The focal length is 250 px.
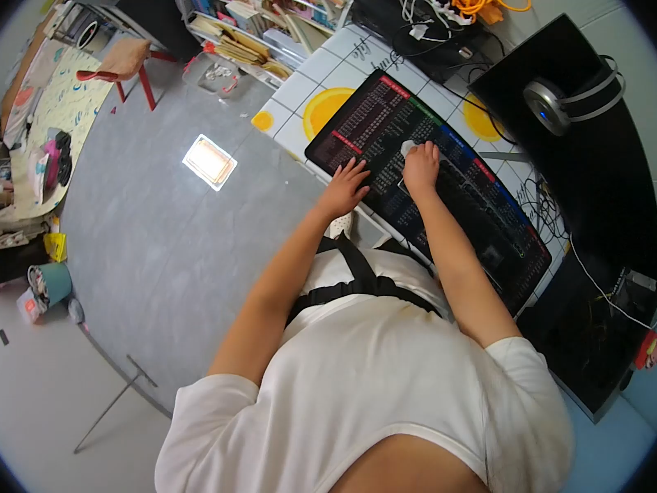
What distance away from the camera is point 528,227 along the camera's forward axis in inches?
20.79

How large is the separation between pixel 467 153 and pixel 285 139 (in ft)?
1.428

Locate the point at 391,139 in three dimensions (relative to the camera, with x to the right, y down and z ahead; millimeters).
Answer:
(143, -241, 524)

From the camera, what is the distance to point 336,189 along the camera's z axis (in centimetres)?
48.4

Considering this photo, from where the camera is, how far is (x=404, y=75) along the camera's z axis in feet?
1.654

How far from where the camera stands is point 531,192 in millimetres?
510

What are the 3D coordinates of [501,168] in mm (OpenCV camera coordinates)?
(447, -201, 519)

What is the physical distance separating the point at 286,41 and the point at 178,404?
117.7 cm

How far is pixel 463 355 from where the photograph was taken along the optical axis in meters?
0.196

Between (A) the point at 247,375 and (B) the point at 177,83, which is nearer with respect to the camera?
(A) the point at 247,375

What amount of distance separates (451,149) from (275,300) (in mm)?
512

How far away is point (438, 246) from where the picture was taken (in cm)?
34.8

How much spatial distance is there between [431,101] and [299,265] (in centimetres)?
50.5

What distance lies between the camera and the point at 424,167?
0.444 m

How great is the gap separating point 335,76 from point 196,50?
4.771 ft

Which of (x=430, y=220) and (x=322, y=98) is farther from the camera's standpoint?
(x=322, y=98)

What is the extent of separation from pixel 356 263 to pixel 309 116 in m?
0.358

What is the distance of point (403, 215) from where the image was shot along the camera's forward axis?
554 mm

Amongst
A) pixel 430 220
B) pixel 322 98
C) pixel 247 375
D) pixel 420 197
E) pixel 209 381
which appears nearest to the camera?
pixel 209 381

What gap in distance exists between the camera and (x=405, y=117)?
514 millimetres

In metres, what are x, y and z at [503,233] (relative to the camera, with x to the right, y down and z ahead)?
(0.442, -0.032, 0.528)

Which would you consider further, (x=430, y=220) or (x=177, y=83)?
(x=177, y=83)

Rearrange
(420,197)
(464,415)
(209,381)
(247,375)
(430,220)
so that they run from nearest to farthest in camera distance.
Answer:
(464,415), (209,381), (247,375), (430,220), (420,197)
